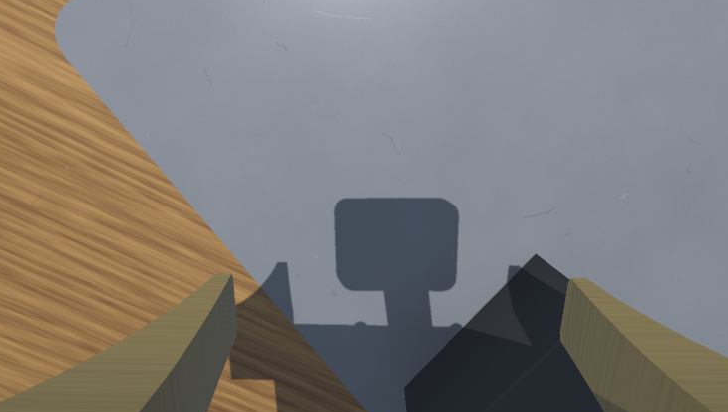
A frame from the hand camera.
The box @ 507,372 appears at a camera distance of 16.6cm.
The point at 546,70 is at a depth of 17.2cm.
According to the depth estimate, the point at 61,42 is 17.0cm from the camera.
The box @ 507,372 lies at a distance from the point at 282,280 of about 9.2cm.
